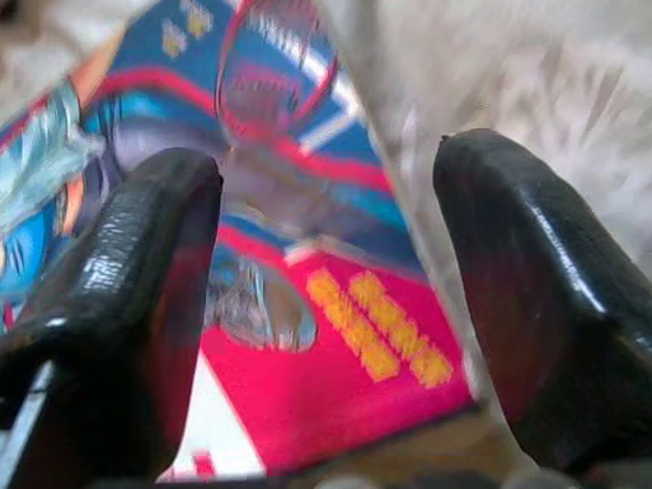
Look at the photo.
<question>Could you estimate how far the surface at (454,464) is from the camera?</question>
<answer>It's roughly 11.0 cm from the lens.</answer>
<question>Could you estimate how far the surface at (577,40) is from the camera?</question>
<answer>It's roughly 12.2 cm from the lens.</answer>
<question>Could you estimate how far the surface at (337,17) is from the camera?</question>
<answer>It's roughly 15.4 cm from the lens.</answer>
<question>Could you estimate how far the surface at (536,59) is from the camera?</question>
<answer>It's roughly 12.6 cm from the lens.</answer>
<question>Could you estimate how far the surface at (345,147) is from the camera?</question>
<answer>It's roughly 12.5 cm from the lens.</answer>
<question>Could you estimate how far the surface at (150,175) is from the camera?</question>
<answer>It's roughly 7.5 cm from the lens.</answer>
